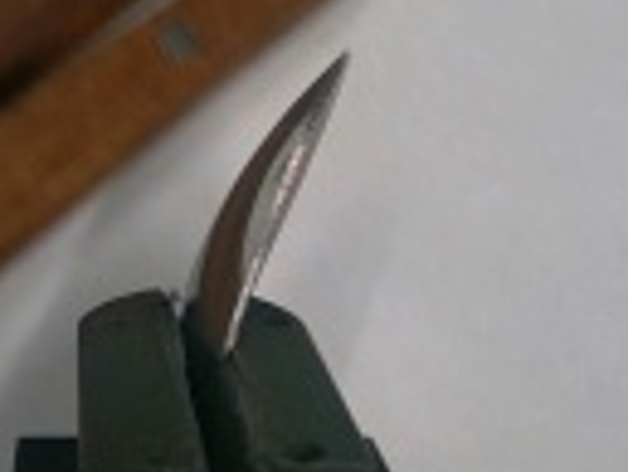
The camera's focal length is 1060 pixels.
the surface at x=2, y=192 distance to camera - 12 cm
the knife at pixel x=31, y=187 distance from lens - 12 cm
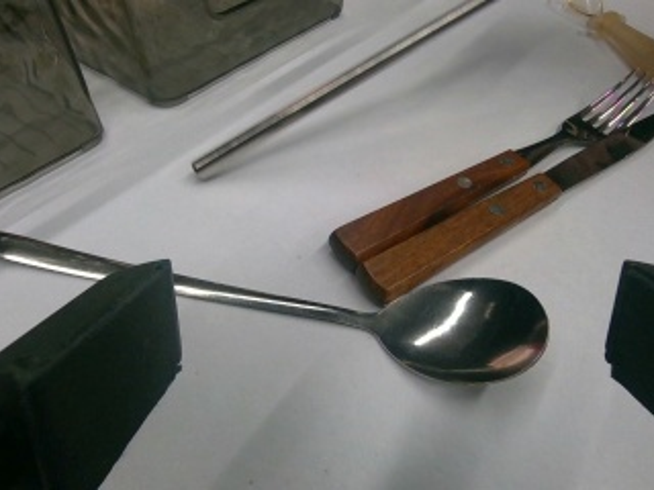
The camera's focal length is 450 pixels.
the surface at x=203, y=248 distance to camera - 16 cm
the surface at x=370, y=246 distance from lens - 15 cm
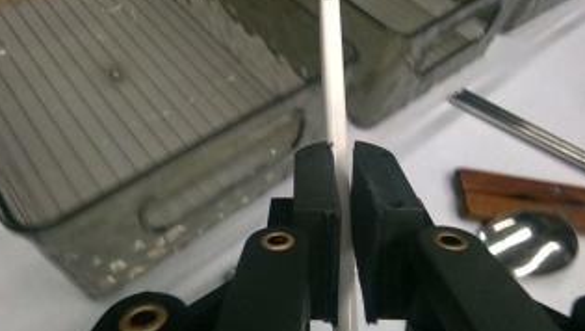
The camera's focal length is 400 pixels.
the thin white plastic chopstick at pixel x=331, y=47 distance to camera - 13 cm
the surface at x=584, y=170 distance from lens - 26 cm
